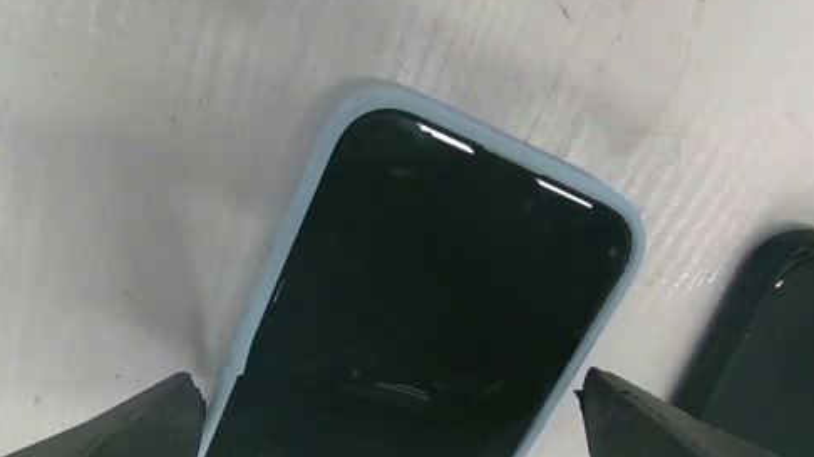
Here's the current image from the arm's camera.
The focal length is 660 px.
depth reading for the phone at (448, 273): 5.7 inches
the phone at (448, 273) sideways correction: 0.5 inches to the right
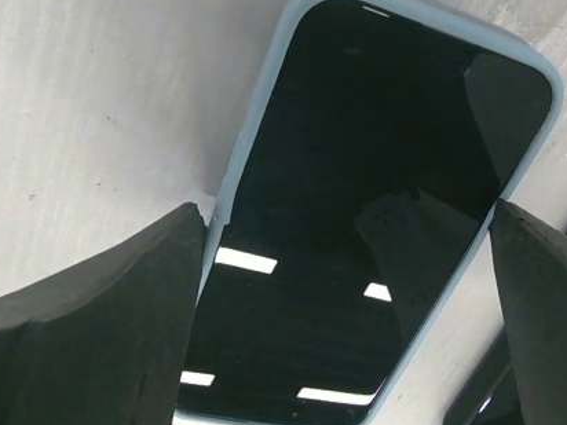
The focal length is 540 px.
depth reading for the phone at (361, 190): 5.8 inches
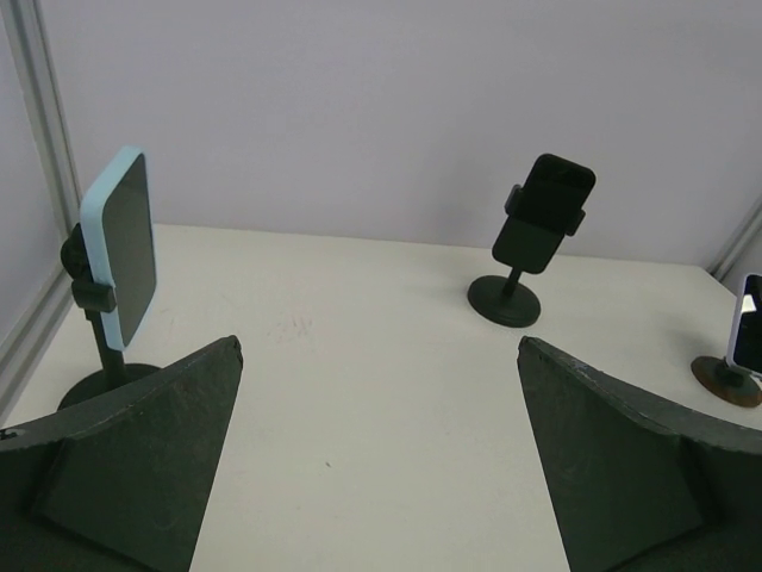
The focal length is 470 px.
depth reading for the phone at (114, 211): 11.4 inches
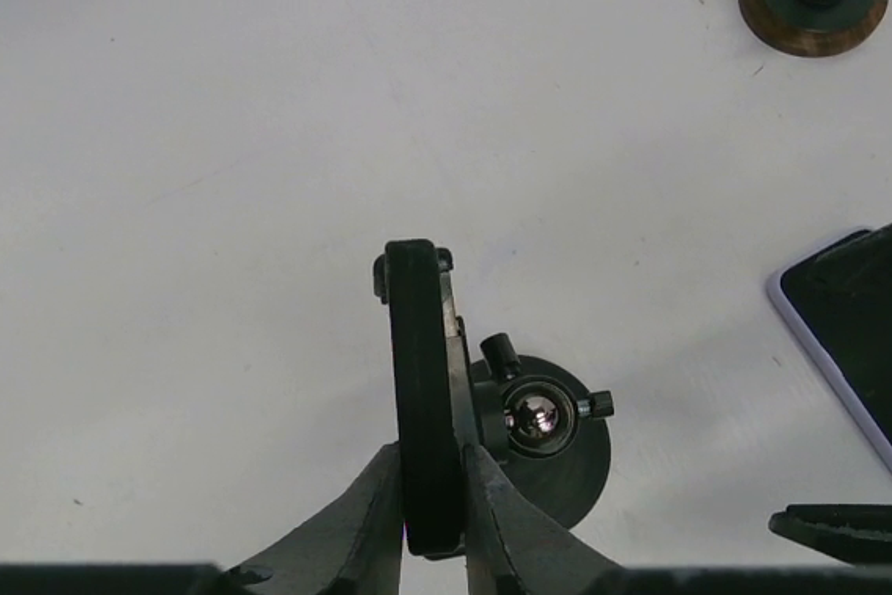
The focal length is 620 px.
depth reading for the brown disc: 15.8 inches
